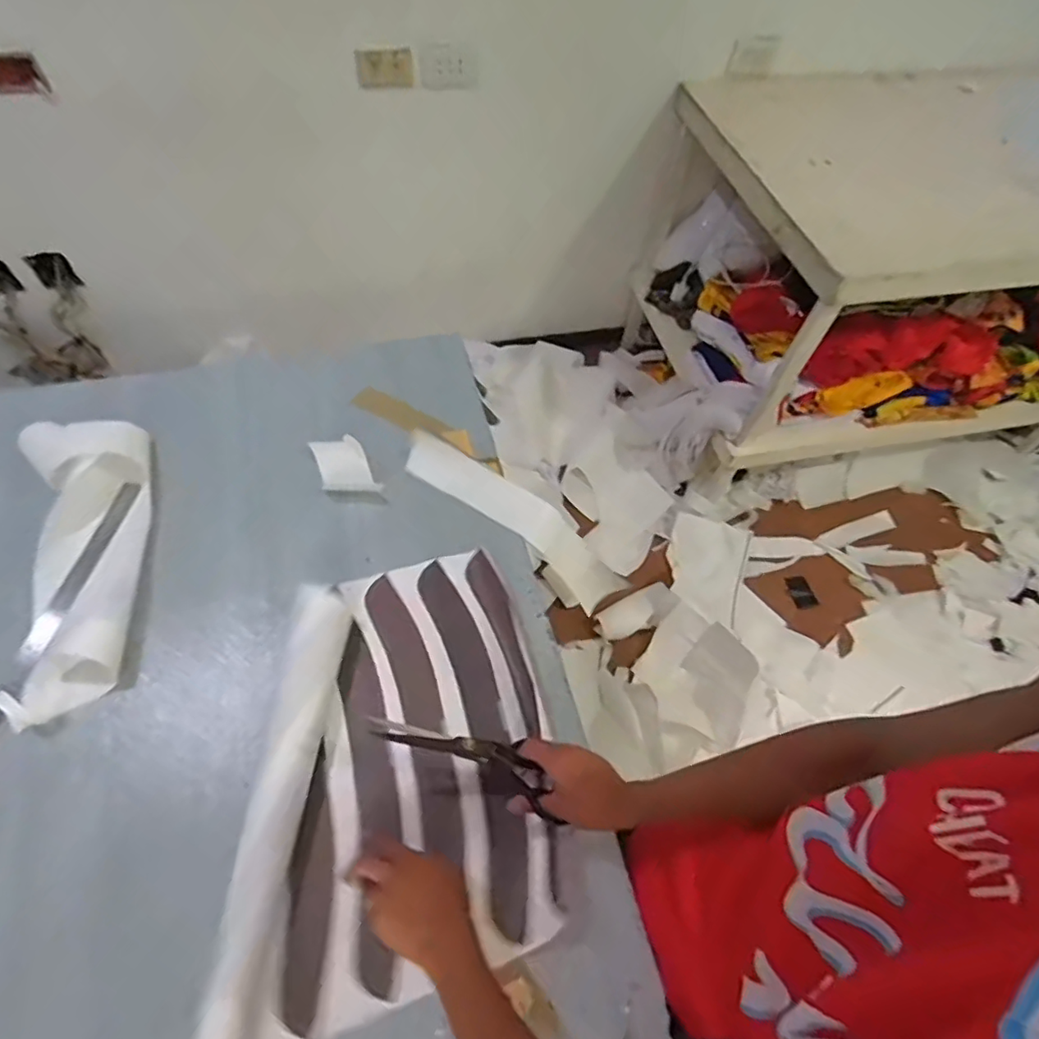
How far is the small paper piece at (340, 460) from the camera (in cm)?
87.9
